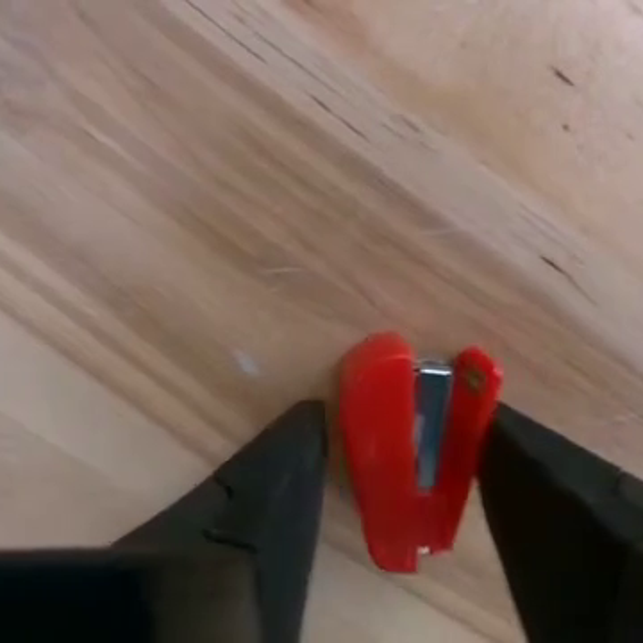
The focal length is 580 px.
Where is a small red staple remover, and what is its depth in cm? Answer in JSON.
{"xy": [417, 404], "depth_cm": 10.2}
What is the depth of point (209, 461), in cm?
11.5
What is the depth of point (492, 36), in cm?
10.3
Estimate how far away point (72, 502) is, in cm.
11.4
